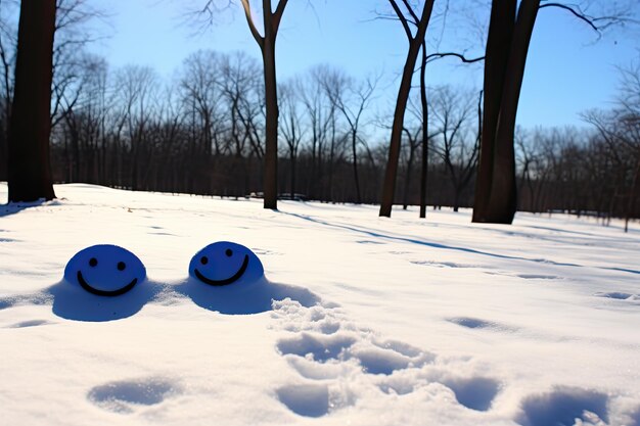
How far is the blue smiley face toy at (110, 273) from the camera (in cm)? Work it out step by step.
Edge pixels: (63, 270), (146, 270)
Actual size ~ 40.4 cm
Apparent size = 146 - 63 = 83 px
Focal length ~ 390 px
Depth = focal length * actual size / apparent size = 390 * 40.4 / 83 = 189.8 cm
